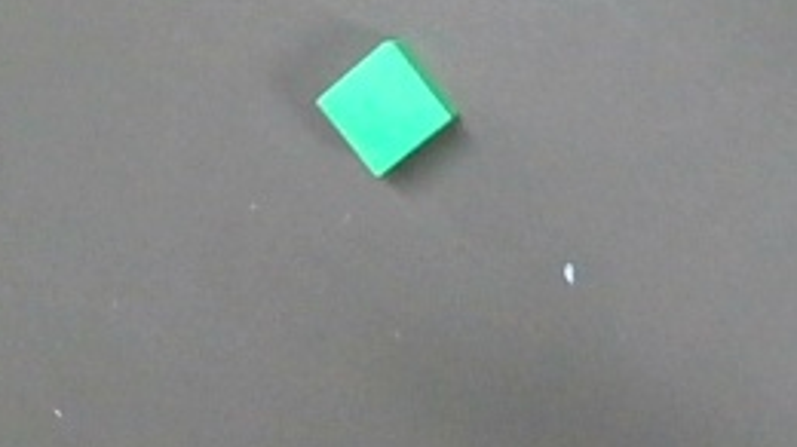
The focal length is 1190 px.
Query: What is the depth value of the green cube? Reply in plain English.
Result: Seen from the camera, the green cube lies at a depth of 0.434 m.
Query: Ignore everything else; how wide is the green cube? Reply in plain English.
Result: The green cube measures 0.036 m across.
